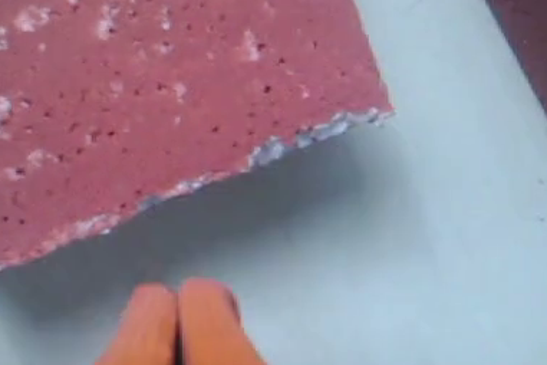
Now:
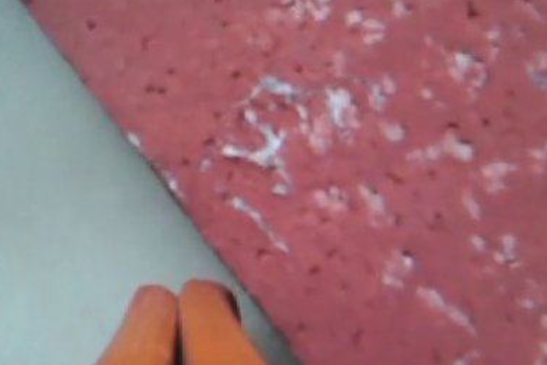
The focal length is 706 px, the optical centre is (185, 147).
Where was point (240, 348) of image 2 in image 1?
on the gripper
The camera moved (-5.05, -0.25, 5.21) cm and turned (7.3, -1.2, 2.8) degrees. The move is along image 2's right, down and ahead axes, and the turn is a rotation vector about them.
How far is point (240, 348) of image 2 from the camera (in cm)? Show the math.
Match in image 1: it moves with the camera, so can't triangulate
Estimated depth: about 9.4 cm
